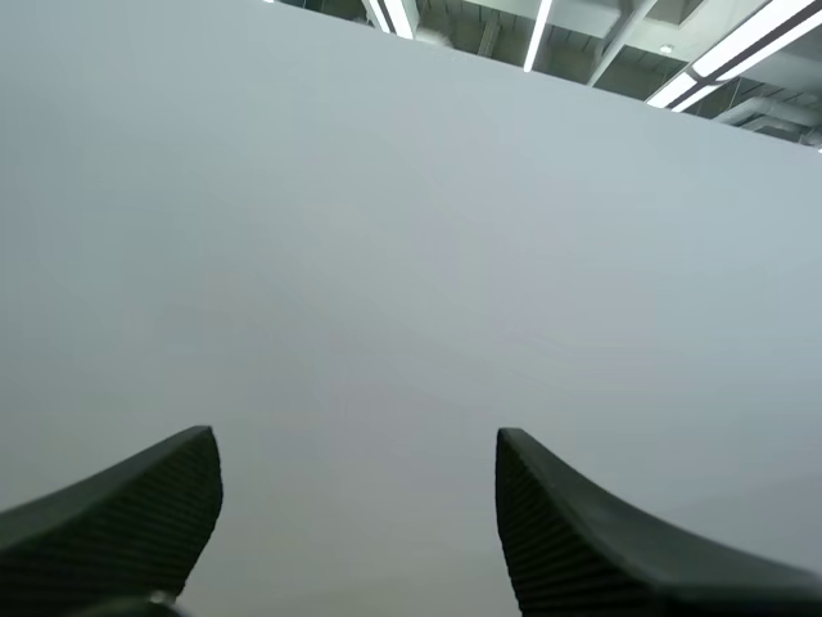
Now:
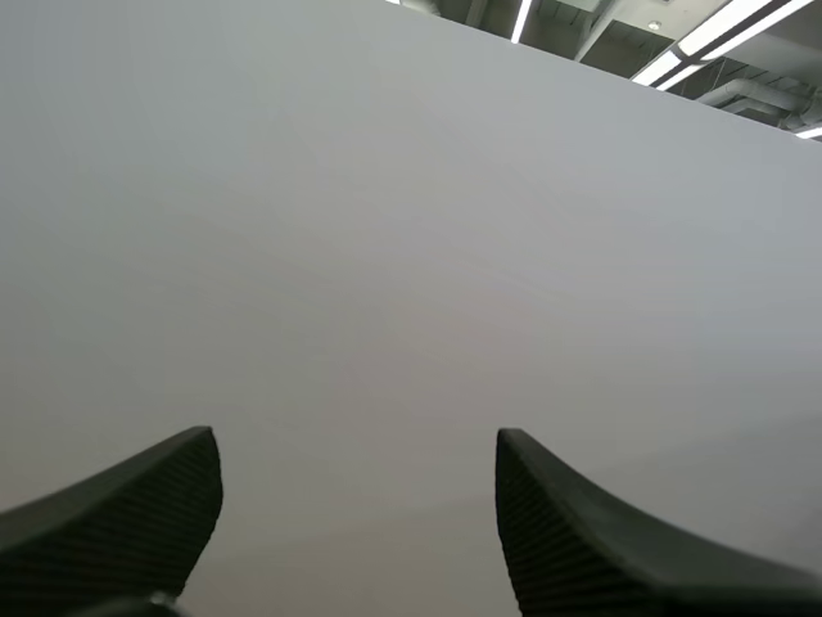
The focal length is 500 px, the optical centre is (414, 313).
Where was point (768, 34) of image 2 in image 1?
[784, 53]
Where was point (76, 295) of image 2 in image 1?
[91, 338]
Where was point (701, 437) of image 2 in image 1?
[750, 480]
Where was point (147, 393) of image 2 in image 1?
[161, 438]
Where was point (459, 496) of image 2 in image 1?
[487, 545]
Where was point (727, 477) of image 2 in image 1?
[782, 524]
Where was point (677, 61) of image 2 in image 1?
[692, 82]
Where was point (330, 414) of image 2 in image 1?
[350, 458]
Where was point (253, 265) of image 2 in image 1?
[269, 305]
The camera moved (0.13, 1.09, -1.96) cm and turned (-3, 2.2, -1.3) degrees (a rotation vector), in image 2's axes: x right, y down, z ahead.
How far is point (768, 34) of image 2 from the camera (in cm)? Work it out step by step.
Same point in image 1: (784, 53)
Lens distortion: small
Corrected for the turn = (784, 53) rotated by (3, -2.2, 1.3) degrees = (771, 35)
Disparity in x = 771 - 768 = 3 px, too small to triangulate
Depth by eye ≈ 260.4 cm
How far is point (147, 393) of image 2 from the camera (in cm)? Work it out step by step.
Same point in image 1: (161, 438)
Lens distortion: small
Corrected for the turn = (161, 438) rotated by (3, -2.2, 1.3) degrees = (137, 407)
Disparity in y = 407 - 393 = 14 px
Pixels from centre = 407 - 313 = 94 px
Depth = (focal length * move down - pixels from centre * move ahead) / disparity = (500 * 1.09 - 94 * (-1.96)) / 14 = (545 - (-184.24)) / 14 = 729.24 / 14 = 52.1 cm
